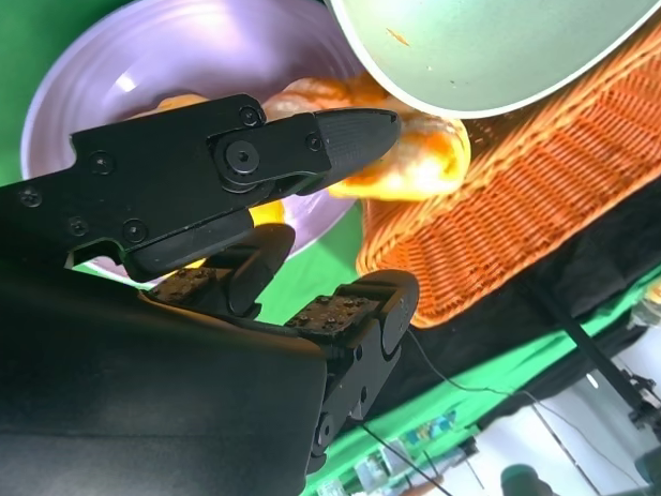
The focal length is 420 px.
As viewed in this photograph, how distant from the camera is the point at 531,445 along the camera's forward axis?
1.514 m

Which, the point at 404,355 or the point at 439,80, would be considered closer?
the point at 439,80

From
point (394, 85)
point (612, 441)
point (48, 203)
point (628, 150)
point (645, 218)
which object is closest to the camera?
point (48, 203)

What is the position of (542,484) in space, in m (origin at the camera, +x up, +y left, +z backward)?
(-0.689, -0.616, -1.198)

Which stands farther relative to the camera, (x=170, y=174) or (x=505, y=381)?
(x=505, y=381)

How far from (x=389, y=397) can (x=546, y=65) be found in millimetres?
677

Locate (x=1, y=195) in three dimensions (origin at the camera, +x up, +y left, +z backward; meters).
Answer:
(0.008, 0.048, -0.061)

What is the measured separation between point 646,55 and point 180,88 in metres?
0.251

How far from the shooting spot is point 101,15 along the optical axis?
17.1 centimetres

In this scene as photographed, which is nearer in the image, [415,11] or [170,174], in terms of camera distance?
[170,174]

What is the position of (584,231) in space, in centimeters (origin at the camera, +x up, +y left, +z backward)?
(2.9, -46.0, -74.5)

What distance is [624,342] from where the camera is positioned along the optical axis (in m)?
0.971

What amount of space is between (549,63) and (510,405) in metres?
1.040

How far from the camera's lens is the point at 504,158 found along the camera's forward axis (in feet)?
0.778

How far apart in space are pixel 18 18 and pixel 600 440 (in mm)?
1725

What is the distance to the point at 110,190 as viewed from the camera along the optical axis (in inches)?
2.73

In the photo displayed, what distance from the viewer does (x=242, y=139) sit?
3.25 inches

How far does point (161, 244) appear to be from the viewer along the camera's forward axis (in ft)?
0.246

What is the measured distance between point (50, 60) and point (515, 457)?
1.786 m

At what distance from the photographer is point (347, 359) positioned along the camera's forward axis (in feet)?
0.320

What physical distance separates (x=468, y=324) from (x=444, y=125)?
0.655 metres

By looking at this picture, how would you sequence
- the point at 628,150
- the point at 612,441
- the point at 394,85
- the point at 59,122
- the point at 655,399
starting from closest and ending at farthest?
the point at 394,85 → the point at 59,122 → the point at 628,150 → the point at 655,399 → the point at 612,441

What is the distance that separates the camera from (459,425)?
93.4 cm
